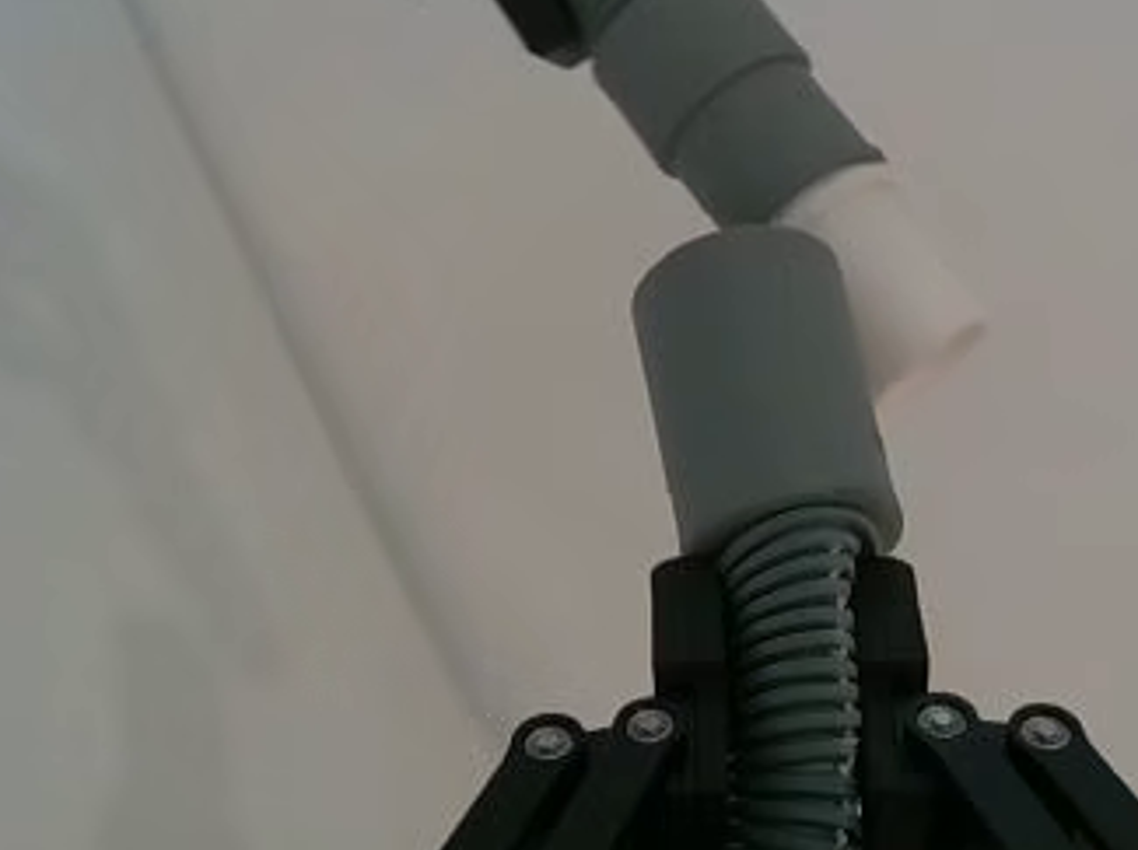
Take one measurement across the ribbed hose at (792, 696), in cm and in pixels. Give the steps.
Physical size ≈ 1.4 cm
Opposite edges: (737, 696), (856, 696)
Apparent size = 856 - 737 = 119 px
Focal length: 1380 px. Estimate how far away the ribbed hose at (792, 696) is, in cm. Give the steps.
Distance = focal length × physical size / apparent size = 1380 × 1.4 / 119 = 16.2 cm
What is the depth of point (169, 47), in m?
0.516
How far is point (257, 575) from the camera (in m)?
0.380
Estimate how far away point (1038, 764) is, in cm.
15.1
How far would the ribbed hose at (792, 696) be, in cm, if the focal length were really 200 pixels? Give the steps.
Distance = focal length × physical size / apparent size = 200 × 1.4 / 119 = 2.4 cm
